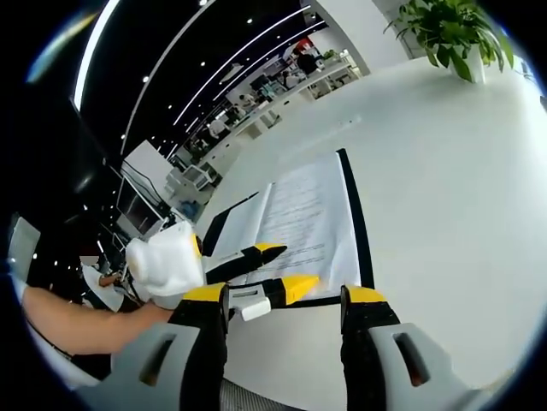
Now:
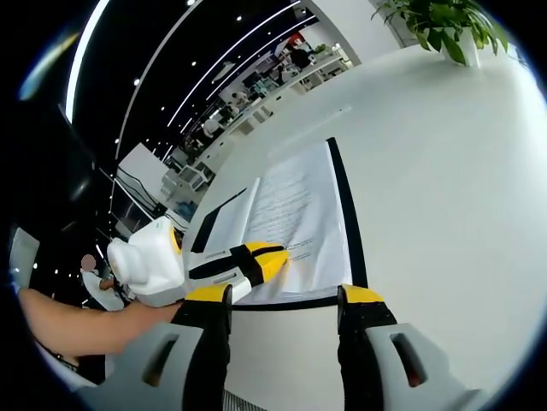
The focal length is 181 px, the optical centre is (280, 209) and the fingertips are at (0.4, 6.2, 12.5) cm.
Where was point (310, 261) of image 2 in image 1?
[324, 264]
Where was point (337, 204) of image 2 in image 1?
[347, 211]
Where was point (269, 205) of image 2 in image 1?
[282, 210]
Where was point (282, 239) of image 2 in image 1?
[295, 242]
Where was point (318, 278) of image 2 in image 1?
[333, 281]
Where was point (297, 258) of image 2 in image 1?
[309, 260]
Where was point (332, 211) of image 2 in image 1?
[343, 219]
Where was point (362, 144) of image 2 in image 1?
[372, 153]
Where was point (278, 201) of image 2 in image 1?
[291, 207]
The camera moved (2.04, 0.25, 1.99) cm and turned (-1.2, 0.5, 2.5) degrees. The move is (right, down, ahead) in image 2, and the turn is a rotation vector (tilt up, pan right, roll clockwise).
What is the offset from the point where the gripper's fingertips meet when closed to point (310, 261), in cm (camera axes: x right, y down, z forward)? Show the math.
Match in image 1: (324, 264)
Lens distortion: too large to triangulate
Depth ≈ 19.2 cm
Right of the camera ≈ 3.3 cm
Down from the camera ≈ 5.7 cm
From the fingertips = (right, down, depth) − fingertips = (3.3, 5.7, 19.2) − (0.4, 6.2, 12.5) = (2.9, -0.5, 6.7) cm
Would the fingertips close on that exact spot? no
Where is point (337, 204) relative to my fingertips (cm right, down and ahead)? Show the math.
Match in image 1: (347, 211)
Lens distortion: small
Corrected for the turn = (347, 211) rotated by (1.2, -0.5, -2.5) degrees = (345, 204)
Disparity in x = 345 − 337 = 8 px, too small to triangulate
Depth ≈ 22.4 cm
Right of the camera ≈ 7.2 cm
Down from the camera ≈ -0.7 cm
From the fingertips = (right, down, depth) − fingertips = (7.2, -0.7, 22.4) − (0.4, 6.2, 12.5) = (6.8, -6.9, 9.9) cm
Would the fingertips close on that exact spot? no
